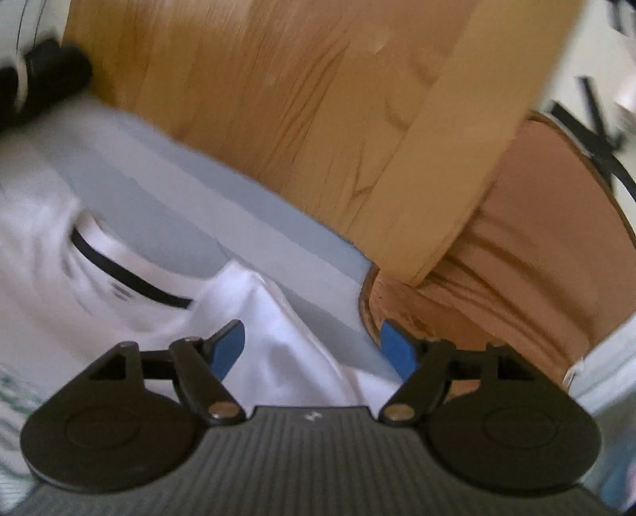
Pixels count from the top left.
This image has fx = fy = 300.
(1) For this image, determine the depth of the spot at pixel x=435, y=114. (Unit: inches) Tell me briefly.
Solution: Relative to the camera, the spot at pixel x=435, y=114 sits at a depth of 7.1 inches.
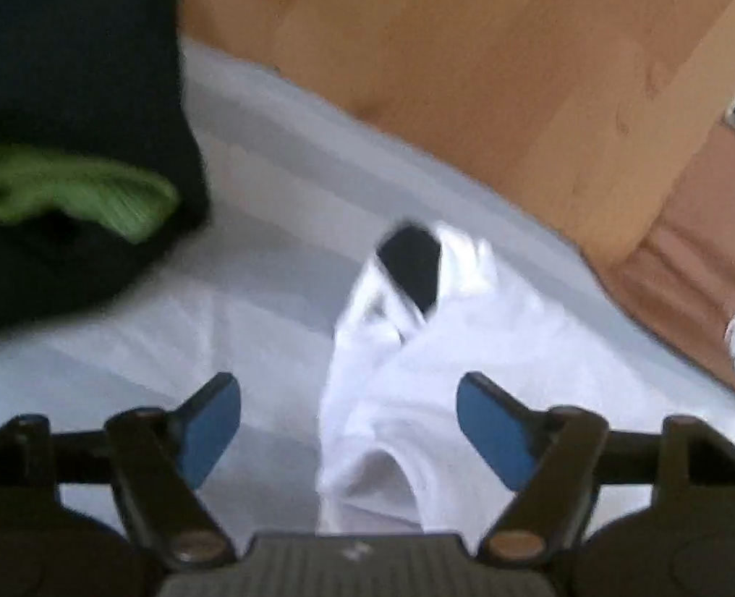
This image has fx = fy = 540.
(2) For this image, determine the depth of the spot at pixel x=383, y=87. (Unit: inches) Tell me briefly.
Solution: Relative to the camera, the spot at pixel x=383, y=87 sits at a depth of 17.7 inches.
